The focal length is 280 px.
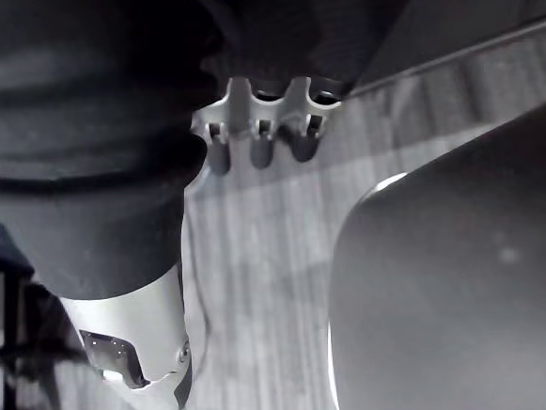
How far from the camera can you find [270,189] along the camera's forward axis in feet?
2.434

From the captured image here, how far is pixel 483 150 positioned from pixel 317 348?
616 millimetres

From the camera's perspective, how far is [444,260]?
0.371 feet

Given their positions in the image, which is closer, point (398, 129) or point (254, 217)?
point (398, 129)

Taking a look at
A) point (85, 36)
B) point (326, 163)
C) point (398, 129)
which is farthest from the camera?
point (326, 163)

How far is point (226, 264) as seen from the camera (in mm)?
781

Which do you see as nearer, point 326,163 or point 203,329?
point 326,163

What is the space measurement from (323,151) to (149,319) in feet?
2.116

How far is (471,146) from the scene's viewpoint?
12.6 cm

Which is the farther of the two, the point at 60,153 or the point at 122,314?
the point at 122,314

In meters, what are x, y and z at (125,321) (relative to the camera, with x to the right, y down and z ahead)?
(-0.039, 0.031, 0.072)

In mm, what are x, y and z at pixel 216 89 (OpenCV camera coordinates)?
(-14, -29, 70)

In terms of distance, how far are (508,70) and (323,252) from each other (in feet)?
1.615

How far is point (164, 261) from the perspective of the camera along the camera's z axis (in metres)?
0.075

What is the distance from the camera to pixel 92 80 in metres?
0.041

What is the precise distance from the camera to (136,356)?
0.250 ft

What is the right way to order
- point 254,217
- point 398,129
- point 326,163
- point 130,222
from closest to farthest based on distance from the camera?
point 130,222, point 398,129, point 326,163, point 254,217

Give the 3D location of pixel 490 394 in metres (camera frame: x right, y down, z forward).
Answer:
(0.072, 0.063, 0.092)

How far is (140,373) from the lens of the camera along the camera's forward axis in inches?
3.07

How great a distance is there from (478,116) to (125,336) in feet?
2.190

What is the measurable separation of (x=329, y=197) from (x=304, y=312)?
0.275 meters

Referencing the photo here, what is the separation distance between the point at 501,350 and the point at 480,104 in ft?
1.974

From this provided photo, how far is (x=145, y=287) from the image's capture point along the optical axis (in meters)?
0.072
